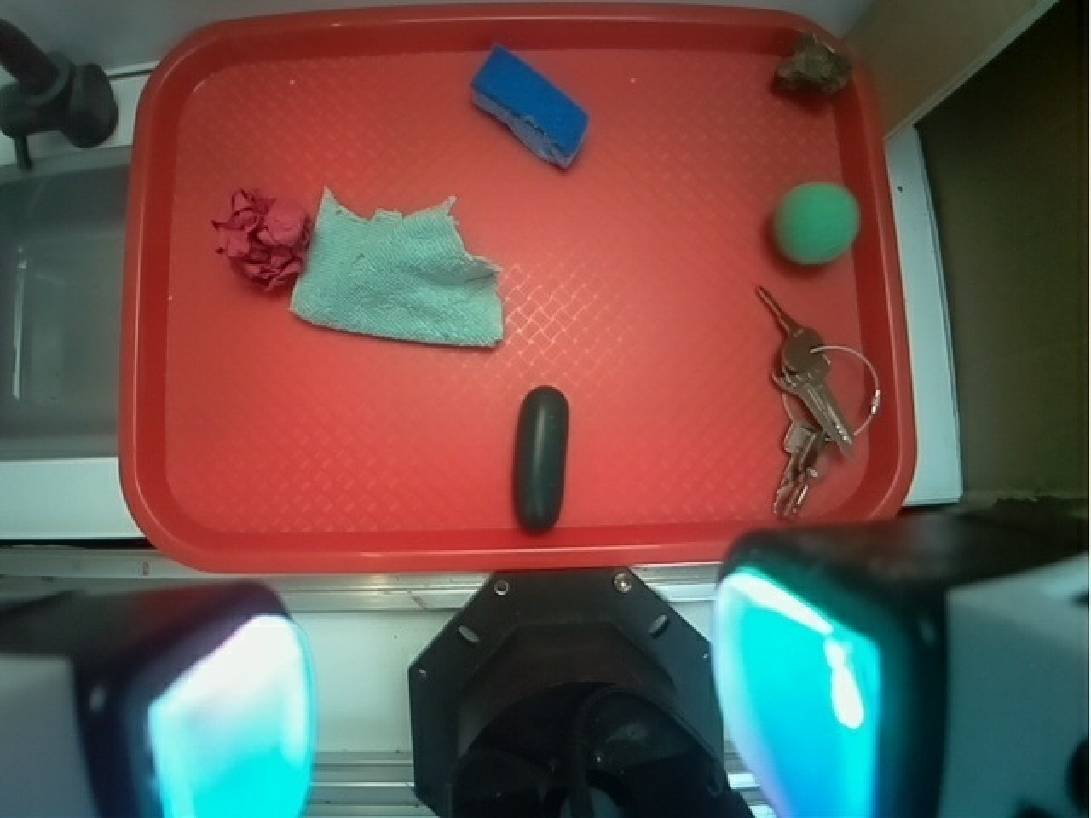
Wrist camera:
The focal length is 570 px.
Prompt: If the crumpled red rag were pushed directly away from the dark teal oval bar, would it move to the right or left in the image?
Response: left

Prompt: If the wrist turned the camera away from the green ball, would it be turning left or right?
Response: left

Prompt: If the camera rolled a full turn around its lens axis, which side of the image would the green ball be on, right or left?
Response: right

Prompt: Were the crumpled red rag exchanged with an item placed at the very middle of the picture, in which direction, right or left, would the item be carried?
Response: left

Prompt: Suppose the red tray at (341, 535) and a cup placed at the exact middle of the image trade positions. Which way does the red tray at (341, 535) travel, left or right?
Response: right

Prompt: Does the left side of the frame lie nearer to the red tray at (341, 535) than the right side does?
Response: yes

